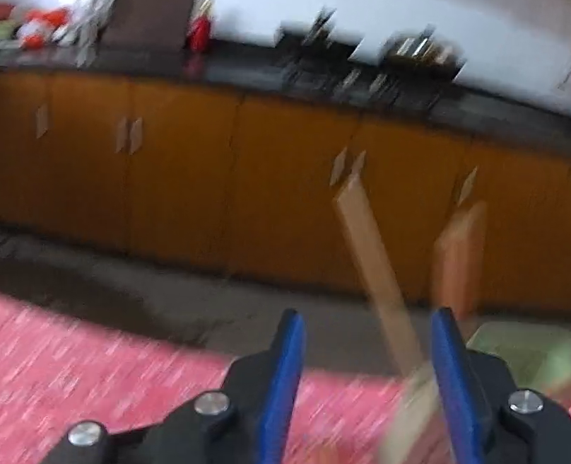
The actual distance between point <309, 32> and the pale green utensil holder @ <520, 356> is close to 1.3 m.
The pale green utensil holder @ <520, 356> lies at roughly 0.3 m from the camera.
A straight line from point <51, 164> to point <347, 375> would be 1.3 m long.
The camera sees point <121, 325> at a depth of 1.4 m.
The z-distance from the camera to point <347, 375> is 1.3 m.
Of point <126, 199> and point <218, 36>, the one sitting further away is point <218, 36>.
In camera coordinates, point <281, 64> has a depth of 1.7 m.
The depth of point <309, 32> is 1.4 m.
